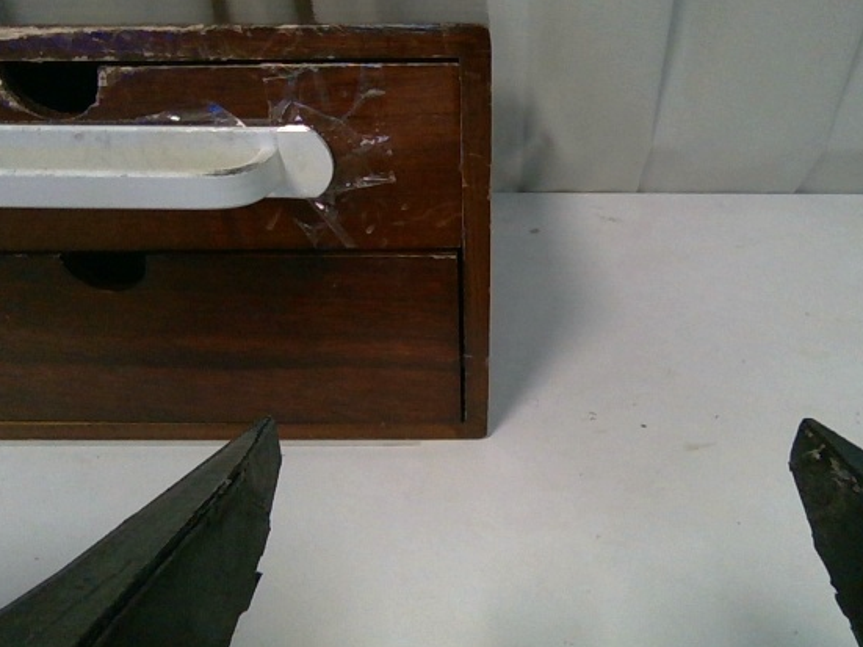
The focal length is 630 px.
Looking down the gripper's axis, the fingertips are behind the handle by 14 cm.
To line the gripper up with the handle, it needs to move 13 cm to the left.
